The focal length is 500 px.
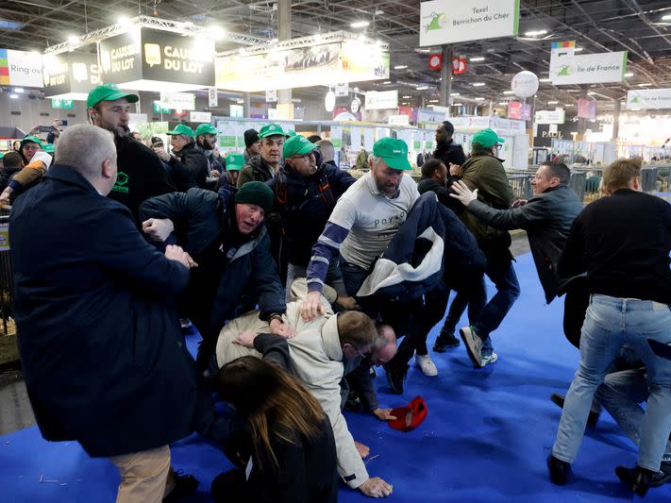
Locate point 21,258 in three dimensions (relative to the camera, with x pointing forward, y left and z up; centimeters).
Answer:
(163, 101, -2)

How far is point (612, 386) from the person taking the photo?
3.02 metres

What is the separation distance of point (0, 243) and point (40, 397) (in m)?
2.98

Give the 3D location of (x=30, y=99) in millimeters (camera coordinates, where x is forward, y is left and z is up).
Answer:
(28651, 17261, 8607)

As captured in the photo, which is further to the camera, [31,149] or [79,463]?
[31,149]

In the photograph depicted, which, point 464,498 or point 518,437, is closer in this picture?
point 464,498

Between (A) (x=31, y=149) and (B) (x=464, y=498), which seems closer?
(B) (x=464, y=498)

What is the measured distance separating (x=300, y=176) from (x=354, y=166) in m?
7.82

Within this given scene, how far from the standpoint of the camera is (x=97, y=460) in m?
2.95

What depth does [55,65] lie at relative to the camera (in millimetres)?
14453

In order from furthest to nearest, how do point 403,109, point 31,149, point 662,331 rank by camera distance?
1. point 403,109
2. point 31,149
3. point 662,331

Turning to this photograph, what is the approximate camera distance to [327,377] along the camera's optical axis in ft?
8.25

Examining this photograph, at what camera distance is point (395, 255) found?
10.3ft

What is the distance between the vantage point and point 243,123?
895cm

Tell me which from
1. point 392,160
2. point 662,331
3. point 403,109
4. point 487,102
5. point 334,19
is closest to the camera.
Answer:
point 662,331

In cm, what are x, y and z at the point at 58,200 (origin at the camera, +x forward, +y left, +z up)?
(162, 89, 16)

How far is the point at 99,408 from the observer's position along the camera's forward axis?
171 cm

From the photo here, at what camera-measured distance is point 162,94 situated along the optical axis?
17.9 m

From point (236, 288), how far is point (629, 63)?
31059 mm

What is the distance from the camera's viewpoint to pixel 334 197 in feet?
11.8

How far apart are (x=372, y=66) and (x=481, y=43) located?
39.8 ft

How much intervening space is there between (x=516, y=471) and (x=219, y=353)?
1.86 m

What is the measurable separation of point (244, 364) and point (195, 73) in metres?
10.8
